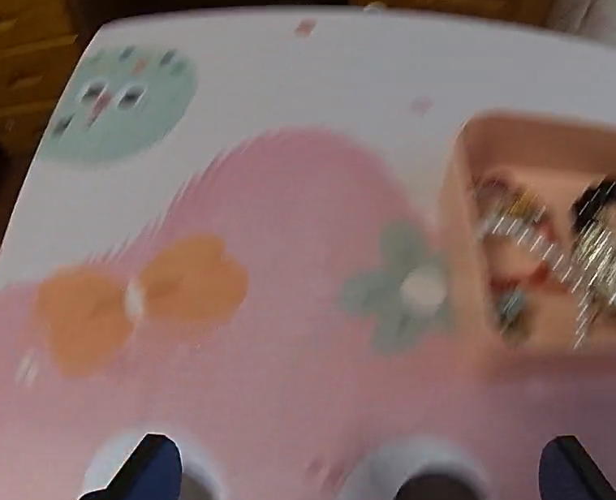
[request] Please estimate how far the spot at pixel column 296, row 318 lies from the spot at pixel column 379, row 5.
1) 1.355 m 2) 0.706 m 3) 4.995 m 4) 2.602 m
[reply] 2)
[request] Please estimate how far the spot at pixel column 36, row 409 lies from the spot at pixel column 148, row 324.
1) 0.071 m 2) 0.128 m 3) 0.039 m 4) 0.232 m
[reply] 1)
[request] Please estimate how far the spot at pixel column 257, row 431 lies from the spot at pixel column 467, row 320.
1) 0.101 m 2) 0.051 m 3) 0.026 m 4) 0.200 m
[reply] 1)
[request] From where the camera stands, is the spot at pixel column 148, row 324 or the spot at pixel column 379, row 5 closer?
1) the spot at pixel column 379, row 5 2) the spot at pixel column 148, row 324
[reply] 2)
[request] Say the depth of the spot at pixel column 36, row 409.
1) 0.044 m 2) 0.095 m 3) 0.020 m 4) 0.205 m
[reply] 4)
[request] does the camera sit more than 0.16 m from the spot at pixel column 467, row 320
1) No 2) Yes
[reply] 2)
[request] If I'm looking through this camera, how far away is the spot at pixel column 296, row 318?
1) 0.144 m 2) 0.358 m 3) 0.227 m
[reply] 3)
[request] Tell me how far into the scene the spot at pixel column 257, row 431 sits, measured from the camera.
1) 0.128 m 2) 0.200 m
[reply] 2)
